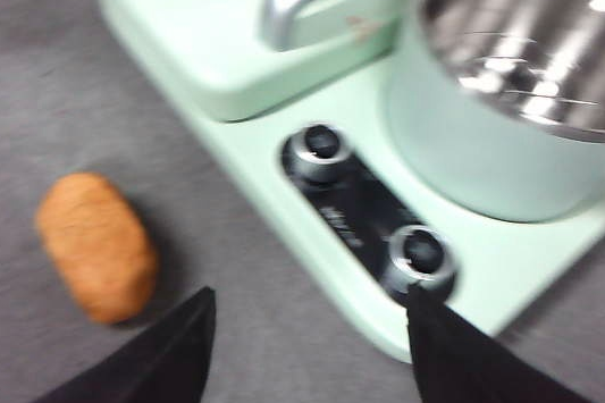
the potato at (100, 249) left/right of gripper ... Left
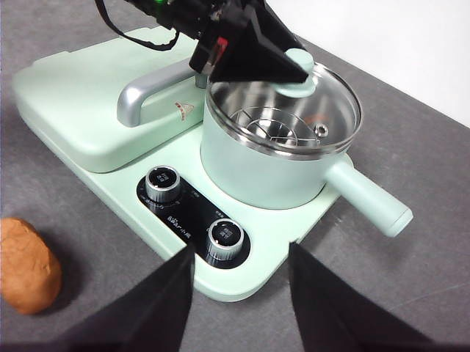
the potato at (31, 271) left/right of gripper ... Left
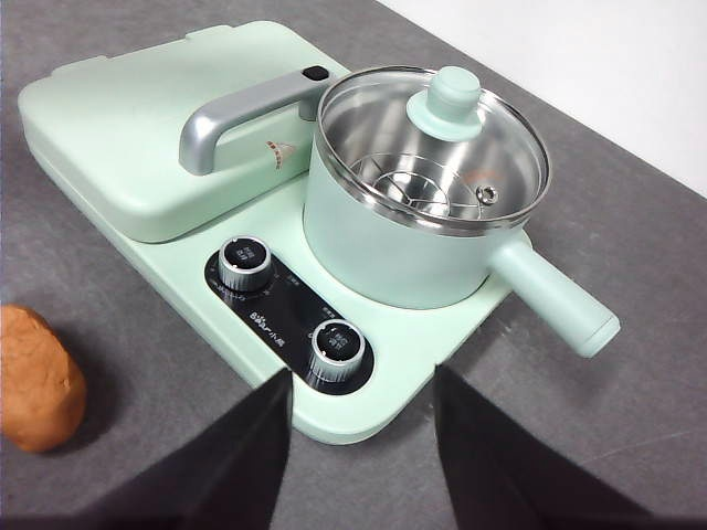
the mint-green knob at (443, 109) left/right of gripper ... Right
